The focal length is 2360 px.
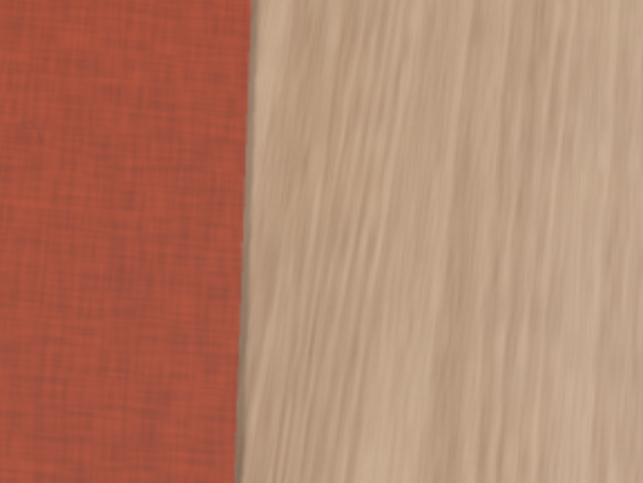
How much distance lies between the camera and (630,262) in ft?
1.831

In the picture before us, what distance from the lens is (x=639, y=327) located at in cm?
55.0

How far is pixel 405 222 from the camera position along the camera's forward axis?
1.813 ft

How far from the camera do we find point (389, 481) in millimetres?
521
